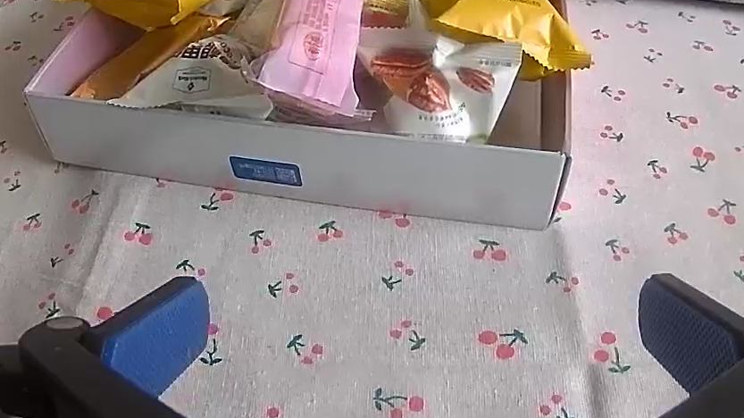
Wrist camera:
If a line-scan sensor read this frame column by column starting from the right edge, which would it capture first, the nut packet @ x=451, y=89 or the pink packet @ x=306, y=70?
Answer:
the nut packet
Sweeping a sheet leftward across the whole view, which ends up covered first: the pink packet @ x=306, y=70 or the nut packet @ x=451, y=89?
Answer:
the nut packet
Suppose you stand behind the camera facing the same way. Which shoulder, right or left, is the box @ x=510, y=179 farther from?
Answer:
left
